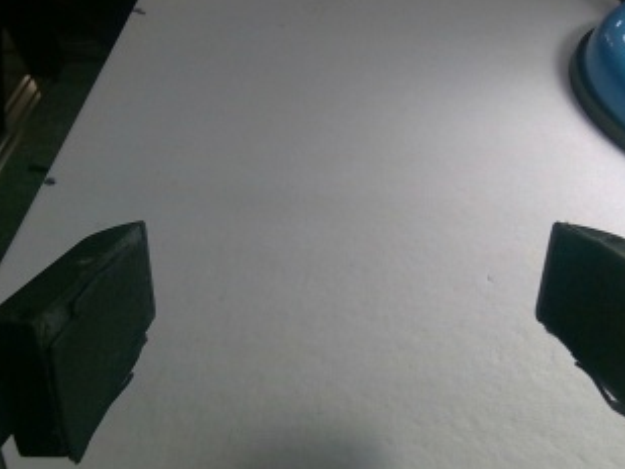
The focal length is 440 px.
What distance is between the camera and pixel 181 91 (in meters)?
0.194

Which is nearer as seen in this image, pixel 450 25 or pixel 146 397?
pixel 146 397

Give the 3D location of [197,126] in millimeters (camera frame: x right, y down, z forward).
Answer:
(-48, -45, 181)

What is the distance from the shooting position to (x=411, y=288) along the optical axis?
14.1 centimetres

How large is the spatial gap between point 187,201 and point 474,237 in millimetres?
102

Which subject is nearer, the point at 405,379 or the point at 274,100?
the point at 405,379

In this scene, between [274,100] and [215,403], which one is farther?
[274,100]

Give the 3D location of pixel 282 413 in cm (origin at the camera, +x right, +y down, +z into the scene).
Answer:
(-0.8, 4.7, 11.5)

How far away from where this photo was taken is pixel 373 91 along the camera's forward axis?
0.202m

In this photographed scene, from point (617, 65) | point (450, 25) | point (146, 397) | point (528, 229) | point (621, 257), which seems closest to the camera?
point (621, 257)

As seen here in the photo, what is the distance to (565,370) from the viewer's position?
128mm

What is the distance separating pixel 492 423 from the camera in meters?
0.118

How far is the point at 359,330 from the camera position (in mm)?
131

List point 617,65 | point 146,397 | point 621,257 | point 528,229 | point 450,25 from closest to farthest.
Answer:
point 621,257 < point 146,397 < point 528,229 < point 617,65 < point 450,25

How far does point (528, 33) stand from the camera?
245 millimetres

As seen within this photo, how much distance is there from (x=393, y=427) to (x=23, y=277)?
119mm

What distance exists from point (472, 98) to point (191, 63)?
0.436 feet

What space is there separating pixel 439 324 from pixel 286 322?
0.152ft

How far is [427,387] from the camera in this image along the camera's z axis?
122mm

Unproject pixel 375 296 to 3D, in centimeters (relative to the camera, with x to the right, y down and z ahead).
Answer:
(2.0, 1.9, 13.8)

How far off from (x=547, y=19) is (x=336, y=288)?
0.223 m

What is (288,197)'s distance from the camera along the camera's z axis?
0.161m
